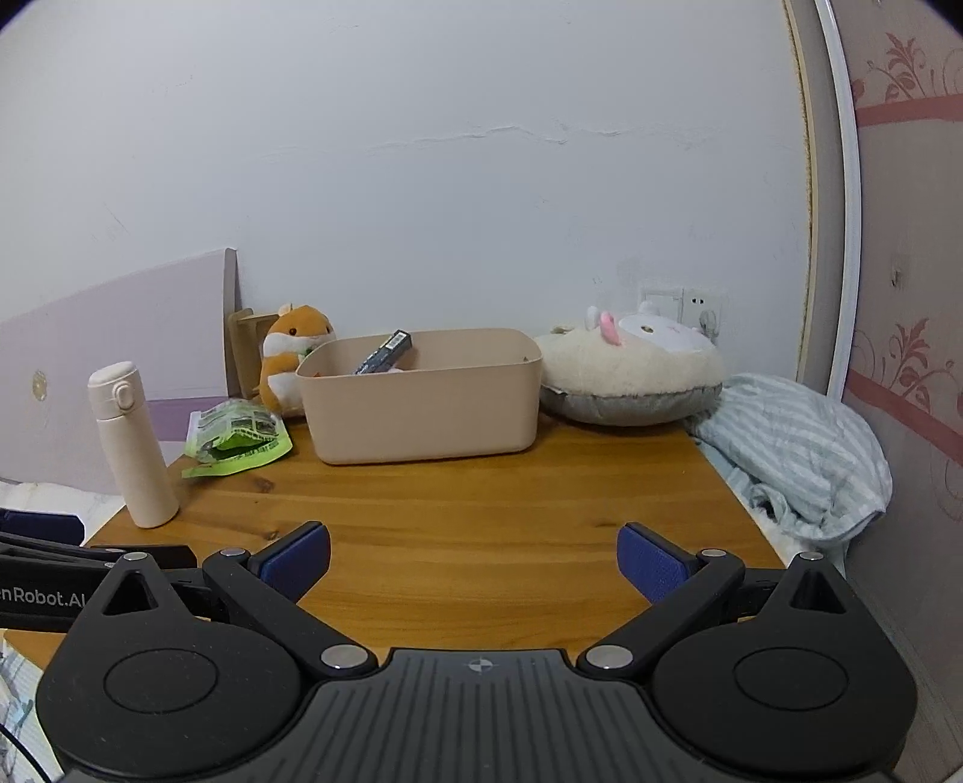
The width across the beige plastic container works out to twenty-eight centimetres.
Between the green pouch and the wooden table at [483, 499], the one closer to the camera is the wooden table.
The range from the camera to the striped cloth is forty-eight centimetres.
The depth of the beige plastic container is fifty centimetres.
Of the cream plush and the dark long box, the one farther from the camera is the dark long box.
